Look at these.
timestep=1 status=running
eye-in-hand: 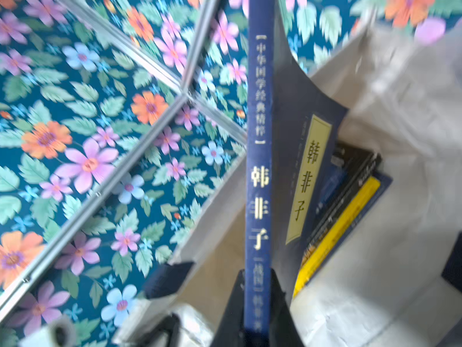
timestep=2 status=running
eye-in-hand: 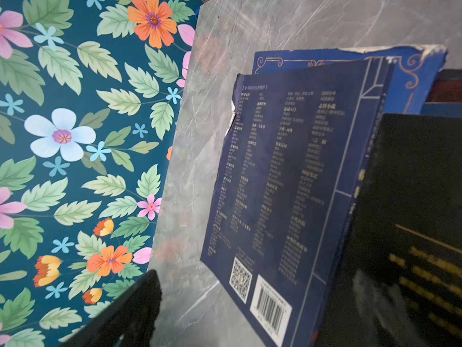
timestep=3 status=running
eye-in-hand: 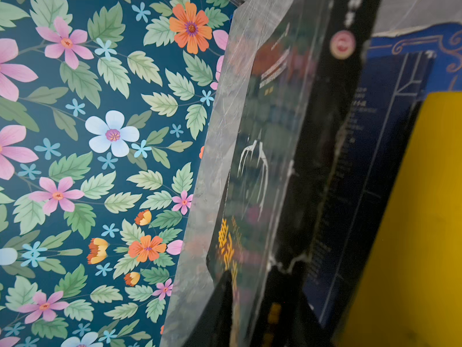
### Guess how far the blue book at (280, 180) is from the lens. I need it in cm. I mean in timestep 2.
14.4 cm.

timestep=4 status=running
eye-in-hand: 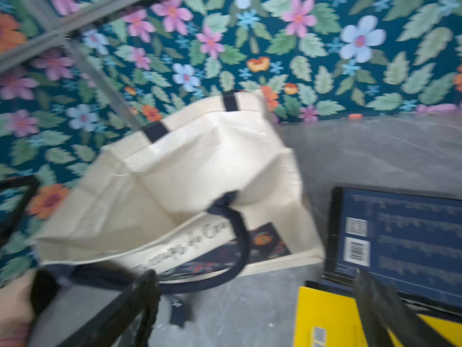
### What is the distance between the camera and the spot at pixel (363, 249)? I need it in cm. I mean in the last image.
27.9 cm.

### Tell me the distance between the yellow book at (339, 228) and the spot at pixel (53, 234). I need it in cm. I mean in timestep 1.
68.3 cm.

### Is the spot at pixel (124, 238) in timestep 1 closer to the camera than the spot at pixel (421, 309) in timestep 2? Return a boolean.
False

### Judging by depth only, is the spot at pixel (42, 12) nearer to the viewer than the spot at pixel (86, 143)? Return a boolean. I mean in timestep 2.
True

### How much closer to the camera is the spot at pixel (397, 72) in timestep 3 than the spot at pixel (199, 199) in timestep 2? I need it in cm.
26.2 cm.

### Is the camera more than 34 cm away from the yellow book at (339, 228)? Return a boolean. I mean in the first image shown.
False

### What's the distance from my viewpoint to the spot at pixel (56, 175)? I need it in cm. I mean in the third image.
39.6 cm.

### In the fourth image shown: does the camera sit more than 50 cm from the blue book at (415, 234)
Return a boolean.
False

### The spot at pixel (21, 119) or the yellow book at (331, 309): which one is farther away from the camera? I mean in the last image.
The spot at pixel (21, 119).

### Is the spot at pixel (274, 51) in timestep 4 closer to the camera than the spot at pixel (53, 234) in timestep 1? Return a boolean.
True

